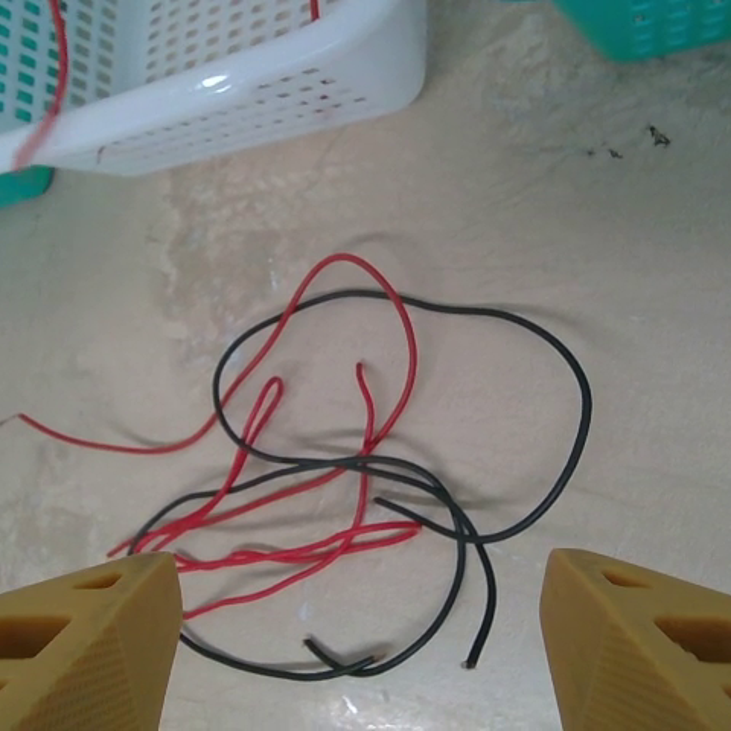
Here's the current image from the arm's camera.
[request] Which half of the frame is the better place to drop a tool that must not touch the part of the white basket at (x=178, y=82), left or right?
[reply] Right
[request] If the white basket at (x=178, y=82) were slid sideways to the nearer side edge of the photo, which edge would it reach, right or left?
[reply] Left
